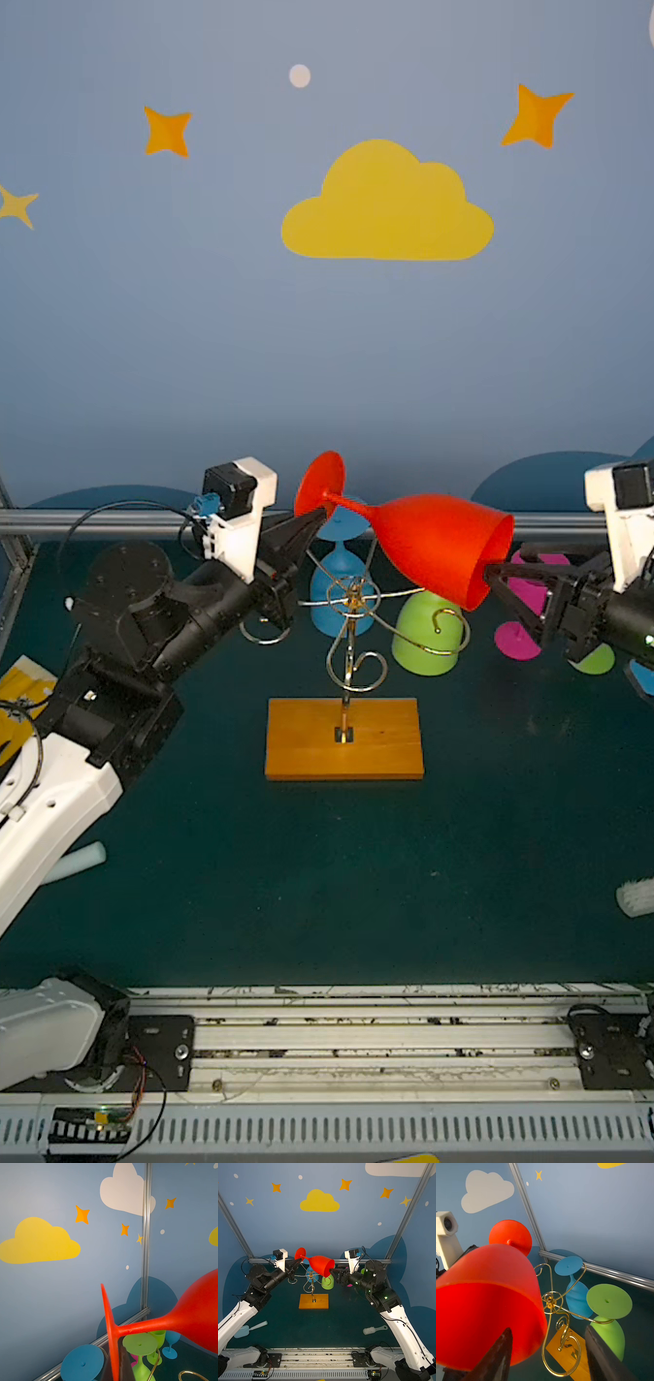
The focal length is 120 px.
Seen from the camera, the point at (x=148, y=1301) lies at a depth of 867mm.
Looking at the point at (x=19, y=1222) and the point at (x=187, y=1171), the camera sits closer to the point at (x=19, y=1222).
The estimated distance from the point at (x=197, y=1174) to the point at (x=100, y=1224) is 479mm.
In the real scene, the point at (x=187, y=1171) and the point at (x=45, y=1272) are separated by 751mm, point to point.
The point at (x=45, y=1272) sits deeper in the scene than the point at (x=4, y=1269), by 72mm.
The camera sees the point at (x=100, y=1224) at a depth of 575mm.
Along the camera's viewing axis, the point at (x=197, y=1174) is 568mm out.
